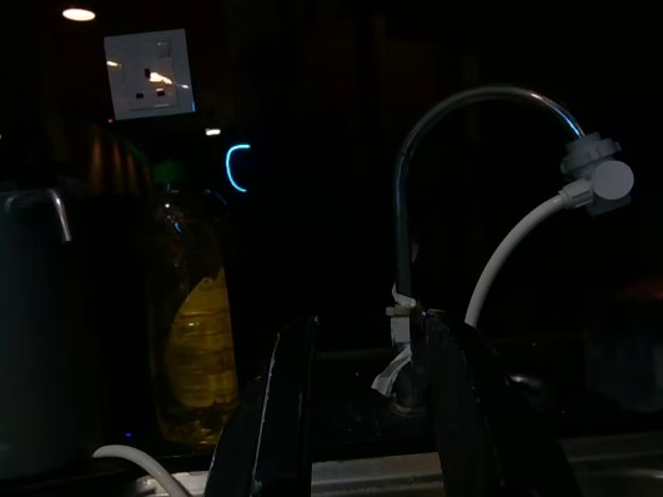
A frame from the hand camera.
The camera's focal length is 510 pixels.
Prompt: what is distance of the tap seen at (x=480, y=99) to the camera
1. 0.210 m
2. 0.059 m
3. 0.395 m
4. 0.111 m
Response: 3. 0.395 m

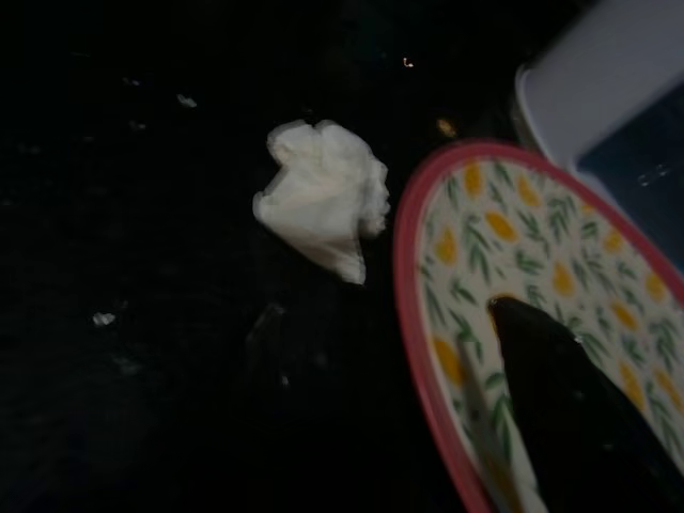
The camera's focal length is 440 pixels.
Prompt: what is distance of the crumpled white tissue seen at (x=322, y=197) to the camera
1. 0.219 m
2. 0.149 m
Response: 2. 0.149 m

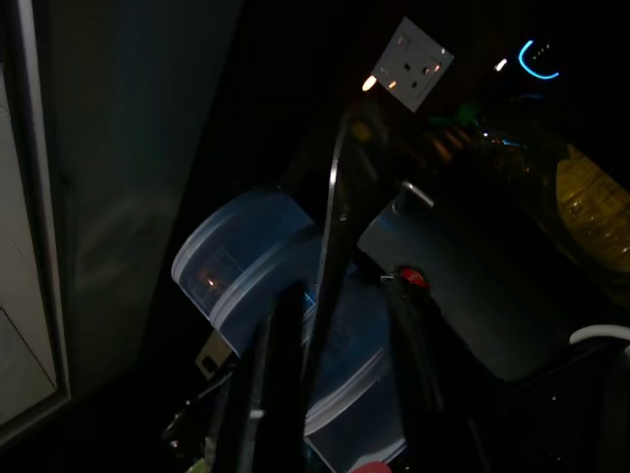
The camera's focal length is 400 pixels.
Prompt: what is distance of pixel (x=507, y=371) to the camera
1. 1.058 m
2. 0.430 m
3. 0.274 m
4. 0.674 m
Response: 2. 0.430 m

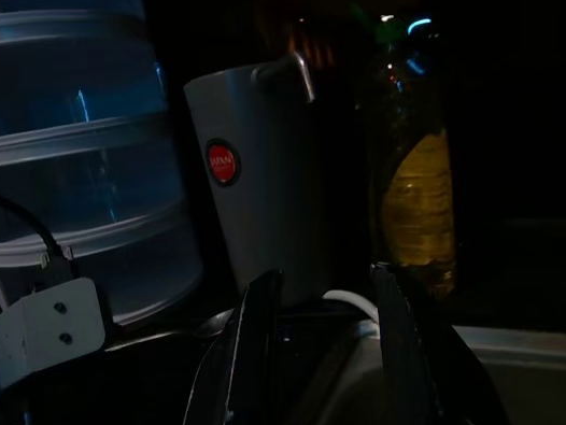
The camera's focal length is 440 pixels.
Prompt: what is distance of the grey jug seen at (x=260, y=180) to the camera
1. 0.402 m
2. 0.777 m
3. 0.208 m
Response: 1. 0.402 m

